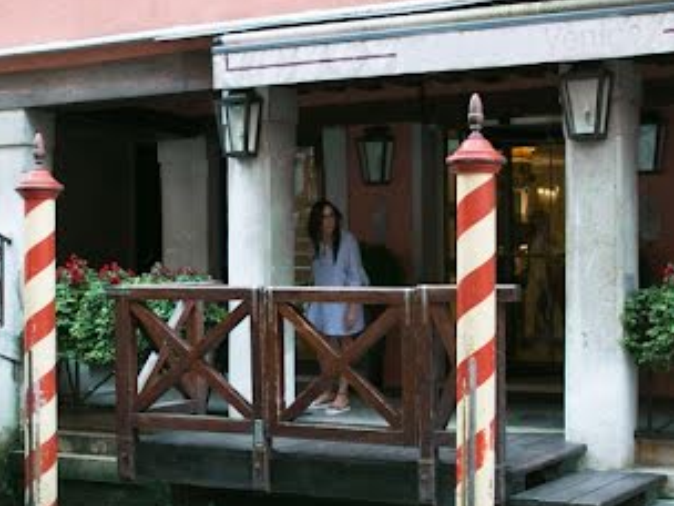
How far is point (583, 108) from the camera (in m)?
7.328
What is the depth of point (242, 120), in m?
8.484
